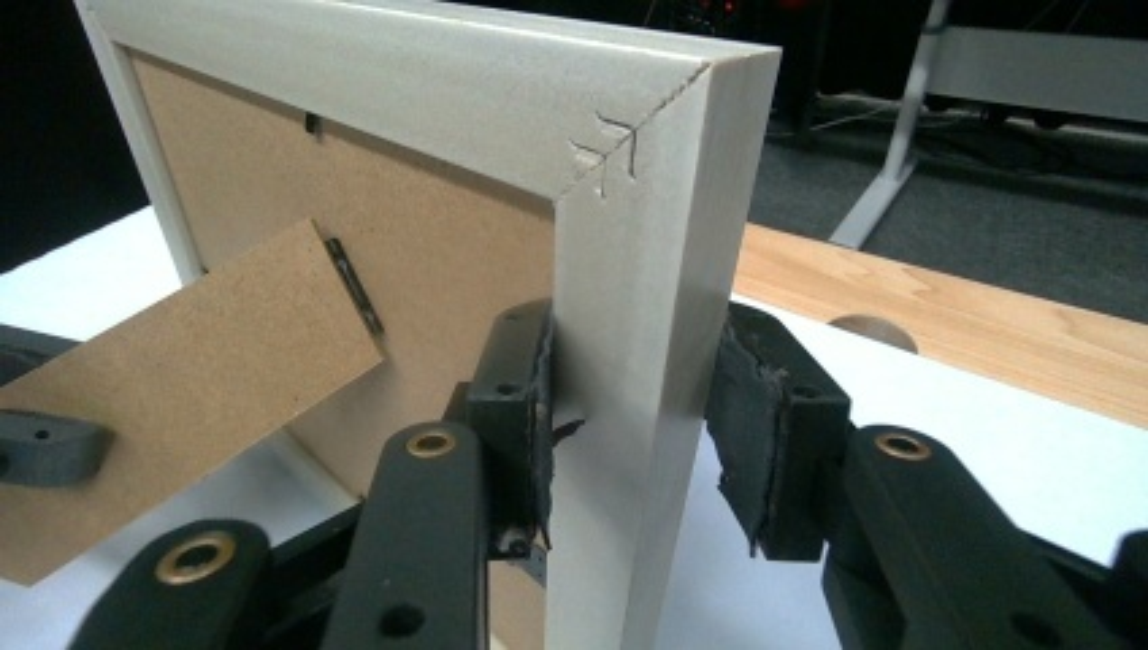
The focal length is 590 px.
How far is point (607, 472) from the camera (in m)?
0.096
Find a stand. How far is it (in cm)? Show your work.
Pixel: (174, 394)
Edges: (115, 329), (202, 476)
Apparent span = sqrt((202 - 115)**2 + (476 - 329)**2) = 171 px
Actual span ~ 5.1 cm
Depth = focal length * actual span / apparent span = 590 * 5.1 / 171 = 17.6 cm
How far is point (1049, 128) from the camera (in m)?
1.623
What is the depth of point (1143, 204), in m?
1.391
